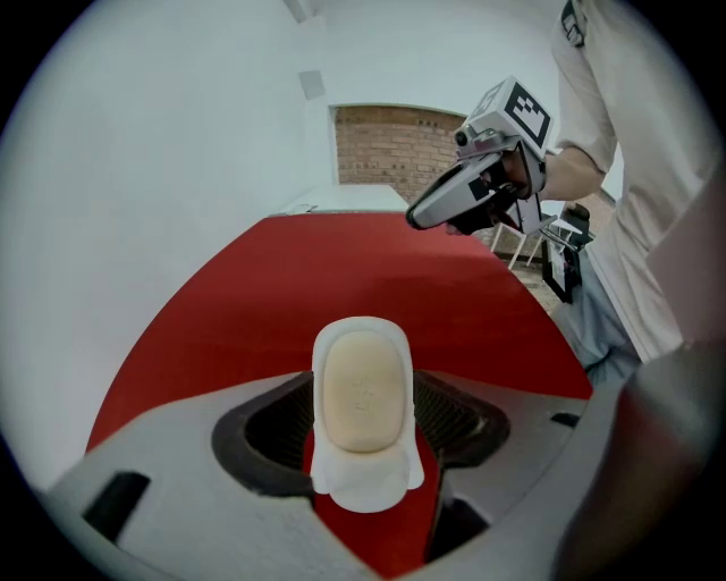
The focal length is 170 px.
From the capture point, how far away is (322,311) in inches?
9.62

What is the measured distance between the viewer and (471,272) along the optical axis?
12.65 inches

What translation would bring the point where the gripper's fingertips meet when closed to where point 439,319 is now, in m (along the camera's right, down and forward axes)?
(0.101, -0.011, 0.121)

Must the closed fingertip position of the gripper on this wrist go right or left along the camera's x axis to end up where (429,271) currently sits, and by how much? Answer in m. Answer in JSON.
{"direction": "right", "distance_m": 0.122}

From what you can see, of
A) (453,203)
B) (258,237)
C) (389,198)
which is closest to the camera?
(453,203)

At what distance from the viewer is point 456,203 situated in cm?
13.6

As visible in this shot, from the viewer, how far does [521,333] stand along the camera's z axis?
0.205 meters

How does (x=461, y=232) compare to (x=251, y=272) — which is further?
(x=251, y=272)

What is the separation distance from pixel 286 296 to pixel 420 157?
1.715m

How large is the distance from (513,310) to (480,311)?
0.073 meters

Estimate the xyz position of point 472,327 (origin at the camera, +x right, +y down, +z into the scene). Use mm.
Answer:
(156, 53, 218)

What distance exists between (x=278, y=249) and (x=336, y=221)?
235 mm

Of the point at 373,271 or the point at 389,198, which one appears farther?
the point at 389,198

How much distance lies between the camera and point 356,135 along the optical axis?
46.55 inches

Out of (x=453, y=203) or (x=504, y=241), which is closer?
(x=453, y=203)

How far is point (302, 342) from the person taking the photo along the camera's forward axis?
203mm

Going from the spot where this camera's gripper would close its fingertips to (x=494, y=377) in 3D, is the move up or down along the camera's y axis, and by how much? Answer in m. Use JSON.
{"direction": "down", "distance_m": 0.050}

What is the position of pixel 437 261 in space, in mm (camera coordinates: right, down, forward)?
(160, -62, 351)

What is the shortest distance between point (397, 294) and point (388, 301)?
23 millimetres

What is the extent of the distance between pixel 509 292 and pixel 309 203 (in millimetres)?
871

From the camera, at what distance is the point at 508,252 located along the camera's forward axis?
1673mm

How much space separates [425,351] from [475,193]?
17.7 cm

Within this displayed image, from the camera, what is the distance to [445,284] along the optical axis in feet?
0.960

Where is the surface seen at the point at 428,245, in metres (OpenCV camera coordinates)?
(0.164, -0.113, 0.410)

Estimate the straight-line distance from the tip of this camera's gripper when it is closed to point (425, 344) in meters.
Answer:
0.116

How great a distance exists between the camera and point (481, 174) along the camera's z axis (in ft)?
0.385

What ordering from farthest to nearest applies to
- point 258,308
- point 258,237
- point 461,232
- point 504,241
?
point 504,241 → point 258,237 → point 258,308 → point 461,232
